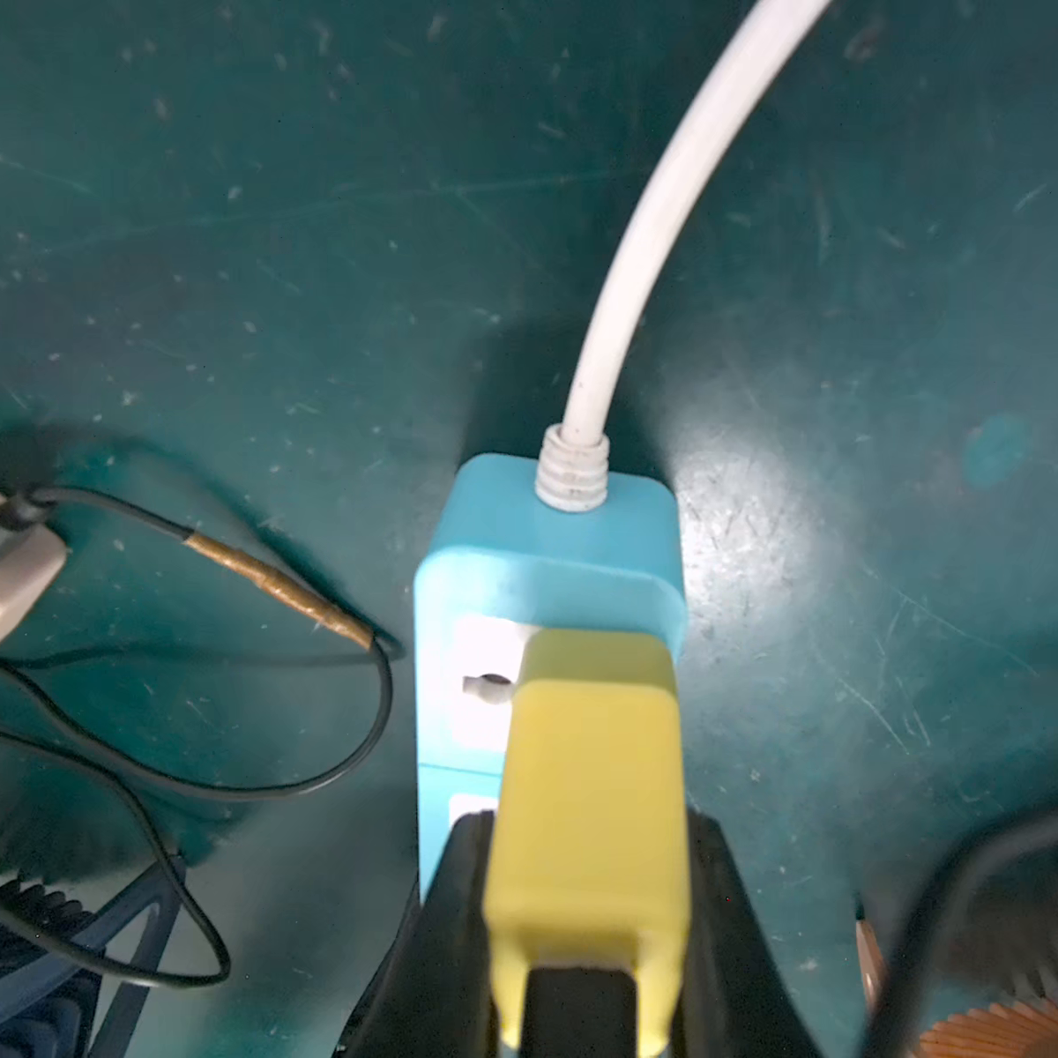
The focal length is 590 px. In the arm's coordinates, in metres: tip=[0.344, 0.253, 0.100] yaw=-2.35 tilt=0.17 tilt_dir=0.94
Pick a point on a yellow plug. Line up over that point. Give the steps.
Yellow plug: at (586, 805)
Where the gripper would land: (563, 860)
Error right in the picture ≈ 0.004 m
Error up in the picture ≈ 0.018 m
Picture right, in the arm's axes = (cos(yaw), sin(yaw)) = (cos(-2.35), sin(-2.35)) = (-0.703, -0.711)
Picture up, in the arm's axes = (-sin(yaw), cos(yaw)) = (0.711, -0.703)
Move = error right × picture right + error up × picture up = 0.004 × (-0.703, -0.711) + 0.018 × (0.711, -0.703) = (0.010, -0.015) m
Target = tip + move = (0.344, 0.253) + (0.010, -0.015) = (0.354, 0.238) m
Length of the move = √(0.010² + (-0.015)²) = 0.018 m
Lined up before the move (within 0.02 m)? 0.018 < 0.02, so yes
